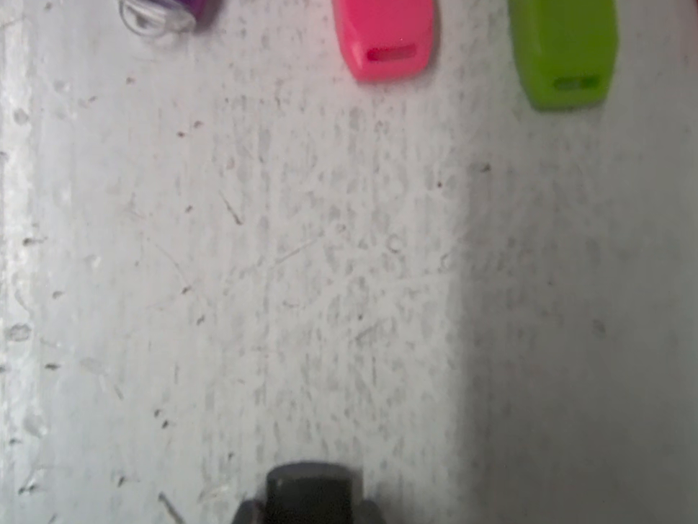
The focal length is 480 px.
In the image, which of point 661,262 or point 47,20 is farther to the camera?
point 661,262

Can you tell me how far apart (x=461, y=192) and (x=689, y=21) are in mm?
65

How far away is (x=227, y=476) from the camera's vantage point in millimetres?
97

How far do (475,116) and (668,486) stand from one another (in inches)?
3.45

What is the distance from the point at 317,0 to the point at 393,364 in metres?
0.072

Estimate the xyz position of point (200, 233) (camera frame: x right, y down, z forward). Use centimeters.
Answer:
(-3.0, -0.5, 9.5)

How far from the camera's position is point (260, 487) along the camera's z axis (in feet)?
0.322

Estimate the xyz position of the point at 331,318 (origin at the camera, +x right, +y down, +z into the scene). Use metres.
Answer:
(-0.004, 0.011, 0.100)

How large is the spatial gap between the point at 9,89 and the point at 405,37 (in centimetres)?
7.7

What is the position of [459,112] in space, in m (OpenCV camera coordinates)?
(0.023, -0.030, 0.105)

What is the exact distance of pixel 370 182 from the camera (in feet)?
0.333

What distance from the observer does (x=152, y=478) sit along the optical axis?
0.308 feet

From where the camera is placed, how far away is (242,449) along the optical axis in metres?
0.097

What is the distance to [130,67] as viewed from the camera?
0.300 feet

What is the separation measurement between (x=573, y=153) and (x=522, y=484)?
67 millimetres

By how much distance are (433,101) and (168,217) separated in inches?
2.33

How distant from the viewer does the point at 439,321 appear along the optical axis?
0.105 metres

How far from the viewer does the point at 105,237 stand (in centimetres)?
9.1

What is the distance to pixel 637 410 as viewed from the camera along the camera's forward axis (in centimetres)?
11.4

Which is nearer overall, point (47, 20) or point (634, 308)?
point (47, 20)
